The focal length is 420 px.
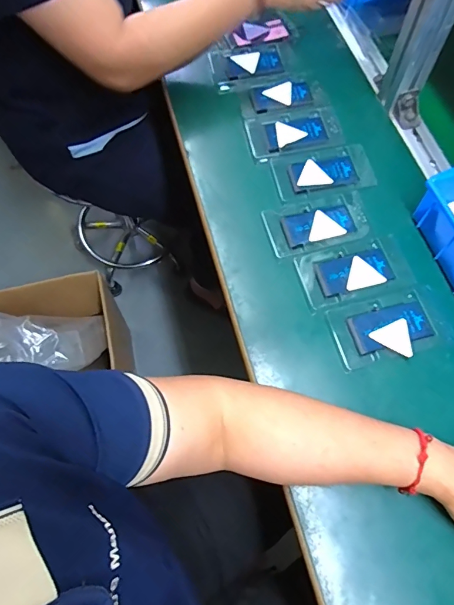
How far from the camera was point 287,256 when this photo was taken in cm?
50.9

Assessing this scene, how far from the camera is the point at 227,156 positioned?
1.872ft

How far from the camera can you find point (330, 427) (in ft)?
1.216

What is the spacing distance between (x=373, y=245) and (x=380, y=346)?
0.421ft

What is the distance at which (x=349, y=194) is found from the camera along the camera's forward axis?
0.539 metres

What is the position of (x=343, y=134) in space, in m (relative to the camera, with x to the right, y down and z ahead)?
(0.160, -0.229, 0.576)

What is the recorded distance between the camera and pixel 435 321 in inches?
18.35

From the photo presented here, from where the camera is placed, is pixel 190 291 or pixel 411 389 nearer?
pixel 411 389

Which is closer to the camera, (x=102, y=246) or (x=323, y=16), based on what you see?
(x=323, y=16)

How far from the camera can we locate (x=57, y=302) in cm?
91.3

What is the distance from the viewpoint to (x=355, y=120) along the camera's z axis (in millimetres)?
588

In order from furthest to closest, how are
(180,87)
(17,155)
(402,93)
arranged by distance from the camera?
1. (17,155)
2. (180,87)
3. (402,93)

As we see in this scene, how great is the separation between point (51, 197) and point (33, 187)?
0.239ft

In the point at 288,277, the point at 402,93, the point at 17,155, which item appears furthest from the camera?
the point at 17,155

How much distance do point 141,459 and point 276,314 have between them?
24.1 cm

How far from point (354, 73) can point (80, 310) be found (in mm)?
708

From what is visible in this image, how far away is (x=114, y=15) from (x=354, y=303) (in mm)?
451

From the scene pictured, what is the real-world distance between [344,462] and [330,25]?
652 mm

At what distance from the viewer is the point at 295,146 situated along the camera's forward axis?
0.567 m

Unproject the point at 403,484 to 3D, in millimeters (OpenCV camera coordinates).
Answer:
(153, 159, 360)

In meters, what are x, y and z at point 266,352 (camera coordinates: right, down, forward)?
(0.045, 0.057, 0.472)

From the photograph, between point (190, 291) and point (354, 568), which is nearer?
point (354, 568)

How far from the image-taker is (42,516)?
201 mm
